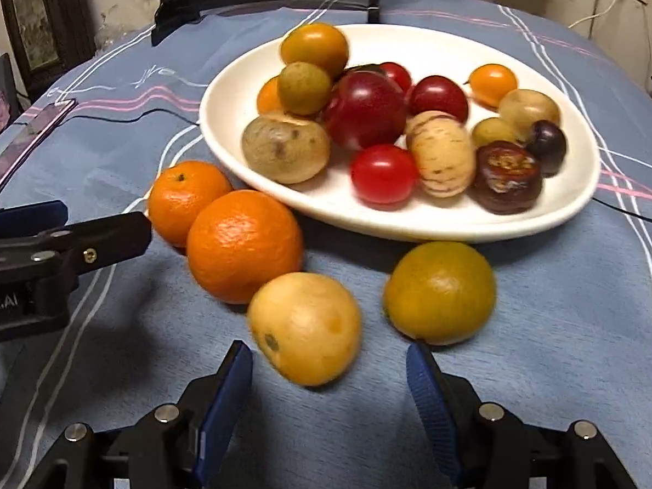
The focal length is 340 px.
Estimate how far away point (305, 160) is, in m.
0.145
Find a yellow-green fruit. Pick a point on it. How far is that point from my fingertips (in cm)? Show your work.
Where the fingertips would meet: pixel (333, 354), depth ≈ 12.9 cm
Yellow-green fruit: pixel (440, 293), depth ≈ 10.5 cm
Forward = object depth - fingertip depth = 10.5 - 12.9 = -2.4 cm
Right of the fingertips ≈ 3.4 cm
Down from the fingertips ≈ -2.6 cm
Straight-line distance = sqrt(forward^2 + right^2 + down^2) = sqrt((-2.4)^2 + 3.4^2 + (-2.6)^2) = 4.9 cm
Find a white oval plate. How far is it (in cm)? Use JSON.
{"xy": [391, 43], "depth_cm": 25.5}
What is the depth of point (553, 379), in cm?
10.9
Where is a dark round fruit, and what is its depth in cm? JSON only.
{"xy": [507, 184], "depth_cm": 14.1}
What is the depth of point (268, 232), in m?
0.113
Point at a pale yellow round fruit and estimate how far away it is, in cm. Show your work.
Location: (303, 320)
Opposite edges: (272, 280), (345, 370)
Span in pixels = sqrt((345 - 272)^2 + (370 - 280)^2) = 116 px
Actual span ≈ 3.7 cm
Depth = focal length * actual span / span in pixels = 340 * 3.7 / 116 = 10.8 cm
